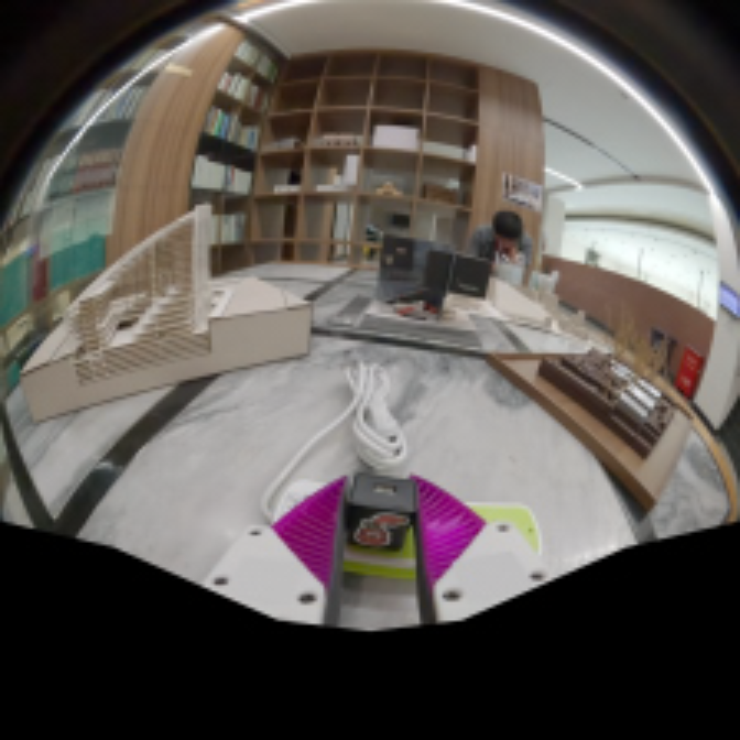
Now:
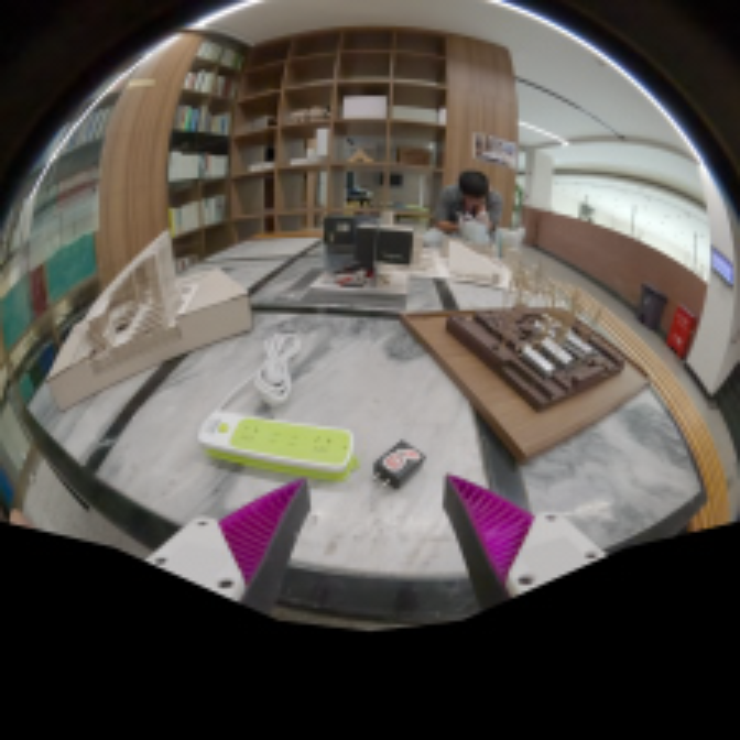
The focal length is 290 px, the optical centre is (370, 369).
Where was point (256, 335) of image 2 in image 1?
[316, 362]
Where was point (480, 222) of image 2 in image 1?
[516, 265]
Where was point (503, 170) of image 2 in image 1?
[530, 213]
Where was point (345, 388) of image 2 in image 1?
[468, 443]
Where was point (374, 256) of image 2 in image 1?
[448, 284]
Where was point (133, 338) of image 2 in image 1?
[141, 340]
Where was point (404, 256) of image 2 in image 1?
[480, 288]
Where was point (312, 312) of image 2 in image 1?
[380, 341]
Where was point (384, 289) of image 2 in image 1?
[451, 324]
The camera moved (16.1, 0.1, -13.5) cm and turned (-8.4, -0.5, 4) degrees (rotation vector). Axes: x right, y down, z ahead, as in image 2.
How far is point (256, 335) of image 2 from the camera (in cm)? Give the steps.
Match in image 1: (316, 362)
Lens distortion: too large to triangulate
Depth by eye ≈ 59.5 cm
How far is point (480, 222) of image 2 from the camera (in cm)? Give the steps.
Match in image 1: (516, 265)
Lens distortion: too large to triangulate
Depth by eye ≈ 152.5 cm
